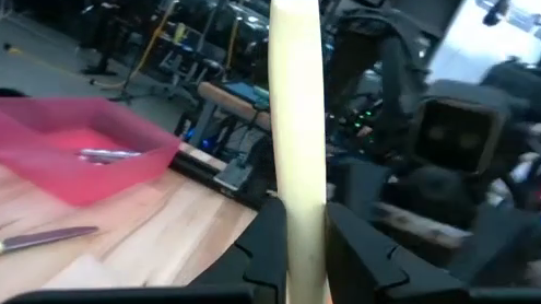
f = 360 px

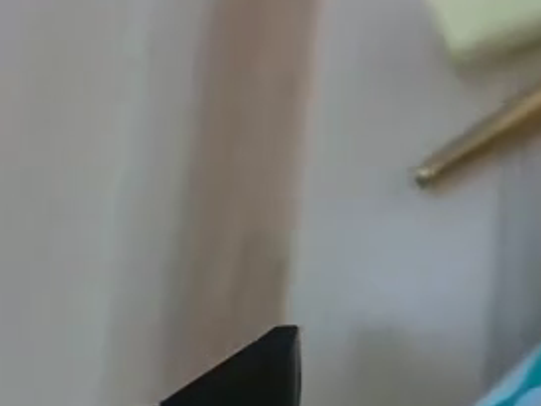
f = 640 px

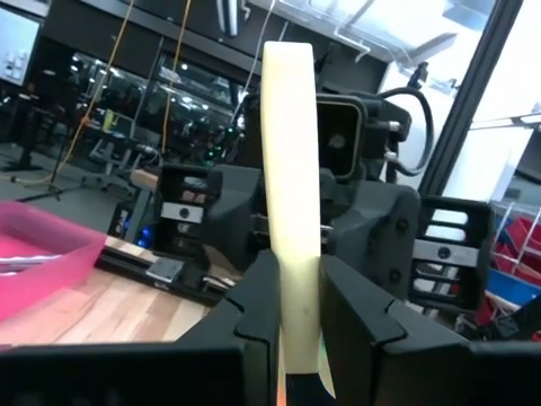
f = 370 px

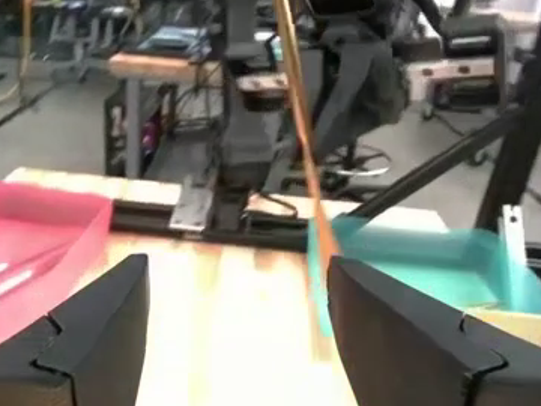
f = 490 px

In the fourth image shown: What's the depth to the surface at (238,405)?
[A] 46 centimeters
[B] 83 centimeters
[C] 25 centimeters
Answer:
A
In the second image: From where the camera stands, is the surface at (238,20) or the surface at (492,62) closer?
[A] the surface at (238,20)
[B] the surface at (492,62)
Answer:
B
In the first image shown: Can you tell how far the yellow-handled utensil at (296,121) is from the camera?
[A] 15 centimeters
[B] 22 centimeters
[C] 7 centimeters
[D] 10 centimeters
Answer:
D
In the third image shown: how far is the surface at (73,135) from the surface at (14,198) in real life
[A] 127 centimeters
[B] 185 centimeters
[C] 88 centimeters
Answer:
A
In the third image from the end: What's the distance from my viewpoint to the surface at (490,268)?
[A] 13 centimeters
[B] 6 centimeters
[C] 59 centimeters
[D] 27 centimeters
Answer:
A
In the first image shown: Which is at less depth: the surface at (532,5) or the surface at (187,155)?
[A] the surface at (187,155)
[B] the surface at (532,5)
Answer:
A
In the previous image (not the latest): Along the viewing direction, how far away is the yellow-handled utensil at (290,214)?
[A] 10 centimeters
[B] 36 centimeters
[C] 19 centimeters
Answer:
A
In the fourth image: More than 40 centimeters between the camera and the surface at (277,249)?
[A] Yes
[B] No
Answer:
A
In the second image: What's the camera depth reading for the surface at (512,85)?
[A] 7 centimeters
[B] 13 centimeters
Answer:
B
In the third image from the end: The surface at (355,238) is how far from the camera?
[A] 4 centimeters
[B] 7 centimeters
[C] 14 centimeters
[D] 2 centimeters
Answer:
C
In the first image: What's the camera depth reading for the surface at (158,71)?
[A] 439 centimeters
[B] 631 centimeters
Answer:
A
